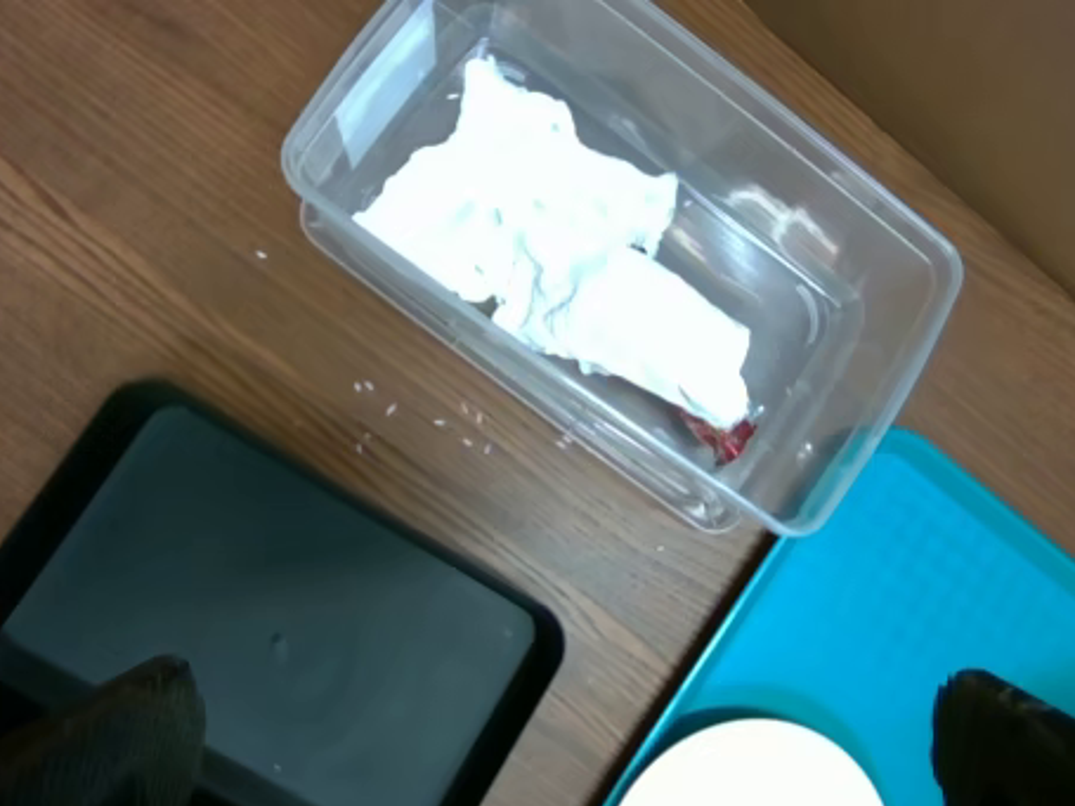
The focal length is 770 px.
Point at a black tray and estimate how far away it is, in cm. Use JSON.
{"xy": [187, 551], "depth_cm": 41.4}
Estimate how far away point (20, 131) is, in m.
0.418
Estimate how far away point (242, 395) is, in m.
0.429
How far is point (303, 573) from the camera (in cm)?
42.4
